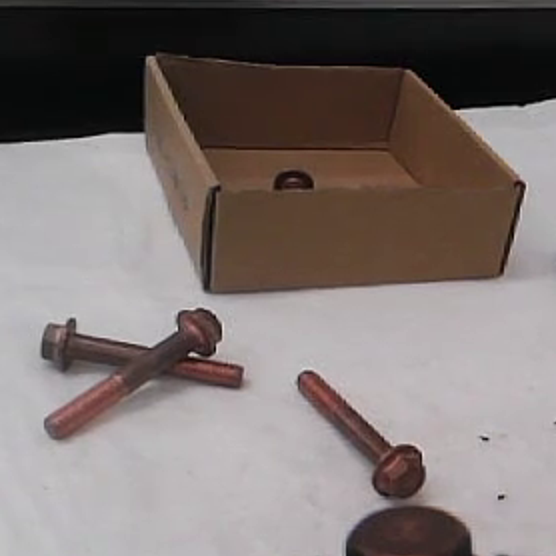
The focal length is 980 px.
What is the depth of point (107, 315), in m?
0.398
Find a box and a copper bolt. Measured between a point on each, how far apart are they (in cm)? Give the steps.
Box: pixel (411, 205), depth ≈ 43.4 cm
Copper bolt: pixel (199, 335), depth ≈ 36.3 cm
Offset across the image ≈ 9.9 cm
Depth offset = 43.4 - 36.3 = 7.1 cm
Total distance = √(offset across the image² + depth offset²) = √(9.9² + 7.1²) = 12.2 cm
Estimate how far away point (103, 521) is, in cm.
30.7
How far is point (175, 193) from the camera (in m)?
0.463
